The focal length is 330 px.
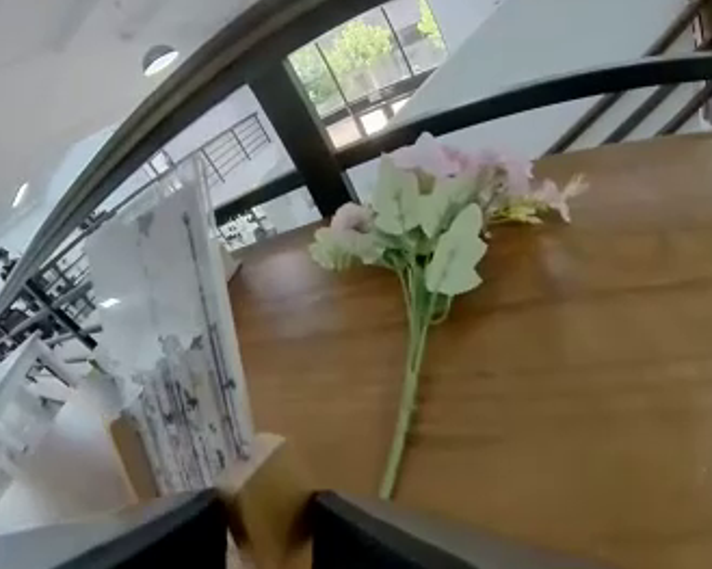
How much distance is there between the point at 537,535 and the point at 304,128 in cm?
49.2

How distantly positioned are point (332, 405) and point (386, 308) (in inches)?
3.46

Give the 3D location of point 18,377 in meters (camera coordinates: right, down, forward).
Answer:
(-1.258, 0.325, 0.794)

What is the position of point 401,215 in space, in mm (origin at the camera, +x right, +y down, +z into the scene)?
(34, -51, 249)

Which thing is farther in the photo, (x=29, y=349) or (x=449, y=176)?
(x=29, y=349)

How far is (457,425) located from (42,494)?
0.44 meters

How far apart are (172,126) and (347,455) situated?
0.54 metres

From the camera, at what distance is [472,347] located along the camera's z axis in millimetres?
195

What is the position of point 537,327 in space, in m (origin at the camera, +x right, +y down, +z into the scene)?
(0.107, 0.023, 0.187)

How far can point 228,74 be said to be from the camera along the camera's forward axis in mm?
395

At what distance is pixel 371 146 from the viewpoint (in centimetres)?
45.3

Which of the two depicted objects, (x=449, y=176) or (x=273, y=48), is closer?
(x=449, y=176)

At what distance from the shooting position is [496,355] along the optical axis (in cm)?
18.4

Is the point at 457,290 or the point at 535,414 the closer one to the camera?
the point at 535,414

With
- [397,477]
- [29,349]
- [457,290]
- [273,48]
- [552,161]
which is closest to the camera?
[397,477]

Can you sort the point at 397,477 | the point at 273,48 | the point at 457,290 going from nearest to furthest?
the point at 397,477 < the point at 457,290 < the point at 273,48

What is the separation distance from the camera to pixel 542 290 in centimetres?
20.7

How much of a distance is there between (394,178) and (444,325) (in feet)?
0.39

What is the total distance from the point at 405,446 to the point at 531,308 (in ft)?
0.37

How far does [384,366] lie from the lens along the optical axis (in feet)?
0.69

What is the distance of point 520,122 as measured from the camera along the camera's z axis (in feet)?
5.26

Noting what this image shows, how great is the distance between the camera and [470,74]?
1514 mm

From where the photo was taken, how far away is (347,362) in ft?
0.74
